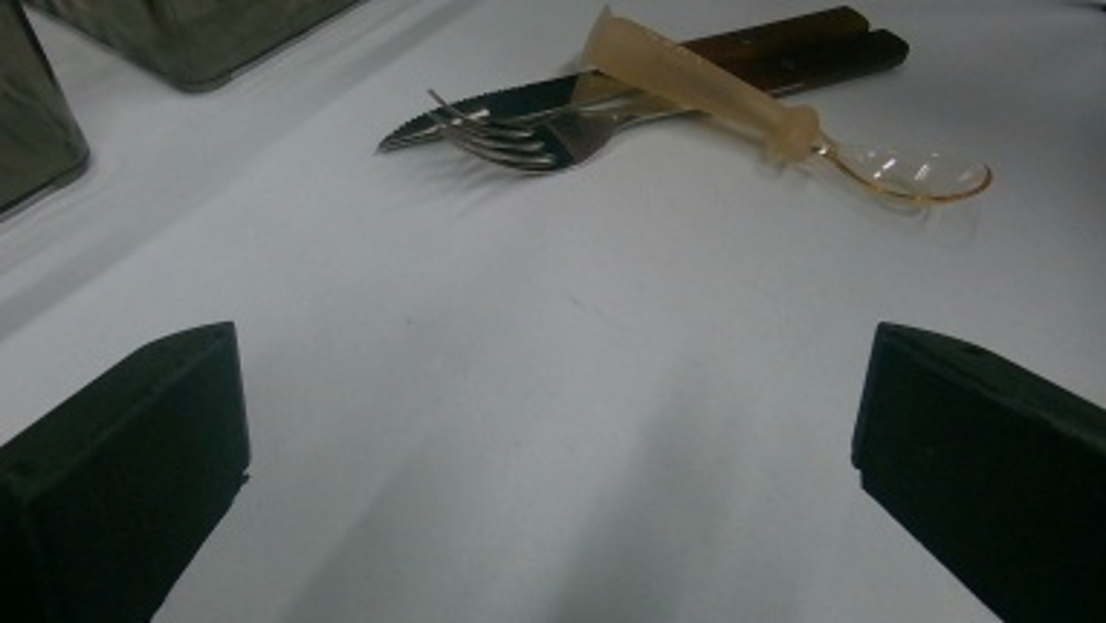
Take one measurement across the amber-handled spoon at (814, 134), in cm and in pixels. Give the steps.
True size ~ 12.9 cm
Endpoints: (590, 42), (965, 196)
Size in the image = sqrt((965 - 590)**2 + (196 - 42)**2) = 405 px
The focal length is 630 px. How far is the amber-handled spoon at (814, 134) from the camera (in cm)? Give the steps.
Distance = focal length * true size / size in the image = 630 * 12.9 / 405 = 20.1 cm
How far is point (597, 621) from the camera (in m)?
0.12
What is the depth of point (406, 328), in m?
0.15
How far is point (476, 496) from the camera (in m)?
0.13
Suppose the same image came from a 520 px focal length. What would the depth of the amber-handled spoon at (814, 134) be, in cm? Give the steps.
Distance = focal length * true size / size in the image = 520 * 12.9 / 405 = 16.6 cm
